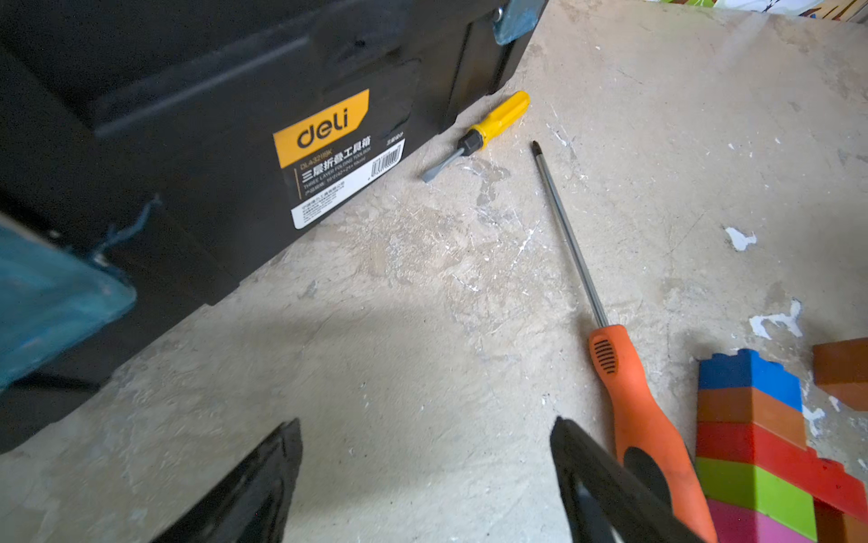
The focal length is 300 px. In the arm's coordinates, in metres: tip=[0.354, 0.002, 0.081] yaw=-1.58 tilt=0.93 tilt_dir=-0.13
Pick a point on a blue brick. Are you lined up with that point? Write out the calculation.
Blue brick: at (739, 370)
Where the gripper would land, going straight down: (409, 433)
Offset right in the image ≈ 0.191 m
Offset up in the image ≈ 0.031 m
Image right, in the arm's axes = (cos(yaw), sin(yaw)) = (cos(-1.58), sin(-1.58)) = (-0.009, -1.000)
Image up, in the arm's axes = (-sin(yaw), cos(yaw)) = (1.000, -0.009)
Move = offset right * image right + offset up * image up = 0.191 * (-0.009, -1.000) + 0.031 * (1.000, -0.009) = (0.029, -0.191) m
Target = tip + move = (0.354, 0.002) + (0.029, -0.191) = (0.383, -0.189) m
Length of the move = sqrt(0.029^2 + (-0.191)^2) = 0.193 m
Lined up (within 0.02 m)? 0.193 >= 0.02, so no
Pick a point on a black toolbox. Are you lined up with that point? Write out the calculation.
Black toolbox: at (242, 111)
Where the gripper would land, going straight down: (409, 433)
Offset right in the image ≈ -0.064 m
Offset up in the image ≈ 0.082 m
Image right, in the arm's axes = (cos(yaw), sin(yaw)) = (cos(-1.58), sin(-1.58)) = (-0.009, -1.000)
Image up, in the arm's axes = (-sin(yaw), cos(yaw)) = (1.000, -0.009)
Move = offset right * image right + offset up * image up = -0.064 * (-0.009, -1.000) + 0.082 * (1.000, -0.009) = (0.083, 0.063) m
Target = tip + move = (0.354, 0.002) + (0.083, 0.063) = (0.437, 0.065) m
Length of the move = sqrt(0.083^2 + 0.063^2) = 0.104 m
Lined up (within 0.02 m)? 0.104 >= 0.02, so no
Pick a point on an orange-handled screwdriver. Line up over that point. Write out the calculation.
Orange-handled screwdriver: at (649, 444)
Where the gripper would land, going straight down: (409, 433)
Offset right in the image ≈ 0.117 m
Offset up in the image ≈ -0.004 m
Image right, in the arm's axes = (cos(yaw), sin(yaw)) = (cos(-1.58), sin(-1.58)) = (-0.009, -1.000)
Image up, in the arm's axes = (-sin(yaw), cos(yaw)) = (1.000, -0.009)
Move = offset right * image right + offset up * image up = 0.117 * (-0.009, -1.000) + (-0.004) * (1.000, -0.009) = (-0.005, -0.117) m
Target = tip + move = (0.354, 0.002) + (-0.005, -0.117) = (0.349, -0.115) m
Length of the move = sqrt((-0.005)^2 + (-0.117)^2) = 0.117 m
Lined up before the move (within 0.02 m)? 0.117 >= 0.02, so no
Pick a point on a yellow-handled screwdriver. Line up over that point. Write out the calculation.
Yellow-handled screwdriver: at (511, 110)
Where the gripper would land, going straight down: (409, 433)
Offset right in the image ≈ 0.073 m
Offset up in the image ≈ 0.218 m
Image right, in the arm's axes = (cos(yaw), sin(yaw)) = (cos(-1.58), sin(-1.58)) = (-0.009, -1.000)
Image up, in the arm's axes = (-sin(yaw), cos(yaw)) = (1.000, -0.009)
Move = offset right * image right + offset up * image up = 0.073 * (-0.009, -1.000) + 0.218 * (1.000, -0.009) = (0.217, -0.075) m
Target = tip + move = (0.354, 0.002) + (0.217, -0.075) = (0.571, -0.073) m
Length of the move = sqrt(0.217^2 + (-0.075)^2) = 0.230 m
Lined up before the move (within 0.02 m)? 0.230 >= 0.02, so no
